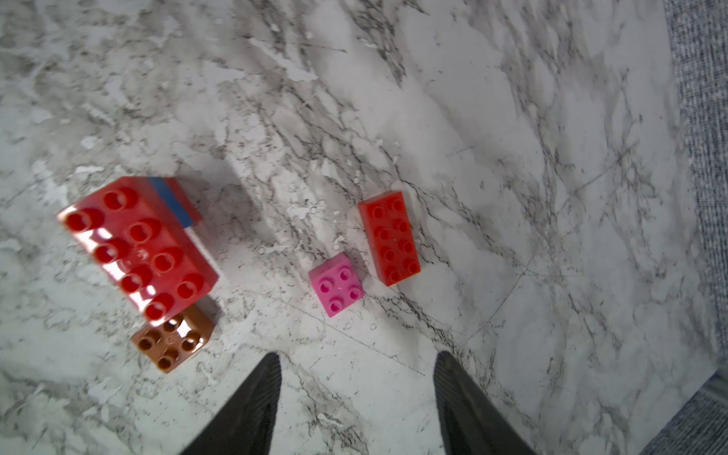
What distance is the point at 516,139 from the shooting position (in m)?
0.253

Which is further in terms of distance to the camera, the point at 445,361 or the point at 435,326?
the point at 435,326

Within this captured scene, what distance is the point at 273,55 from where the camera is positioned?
0.178m

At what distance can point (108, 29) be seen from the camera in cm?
14.9

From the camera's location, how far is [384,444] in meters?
0.253

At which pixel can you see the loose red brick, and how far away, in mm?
(390, 238), 201 mm

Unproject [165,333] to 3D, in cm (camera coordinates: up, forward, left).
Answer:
(-6.0, 16.0, 12.1)

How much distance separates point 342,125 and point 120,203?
140 mm

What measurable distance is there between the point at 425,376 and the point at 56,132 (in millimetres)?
320

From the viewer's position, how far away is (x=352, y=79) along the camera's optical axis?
0.647ft

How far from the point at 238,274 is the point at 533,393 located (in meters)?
0.340

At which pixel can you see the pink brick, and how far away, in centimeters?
(335, 285), 19.6 centimeters

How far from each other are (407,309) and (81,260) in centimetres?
23.4

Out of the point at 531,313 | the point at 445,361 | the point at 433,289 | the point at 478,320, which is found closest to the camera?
the point at 445,361

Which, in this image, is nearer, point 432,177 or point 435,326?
point 432,177

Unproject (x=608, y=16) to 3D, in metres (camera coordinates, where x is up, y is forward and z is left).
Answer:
(0.201, 0.267, -0.249)

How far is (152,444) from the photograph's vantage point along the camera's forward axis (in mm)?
189

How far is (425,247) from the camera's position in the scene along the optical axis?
9.37 inches

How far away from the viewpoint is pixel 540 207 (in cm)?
27.3
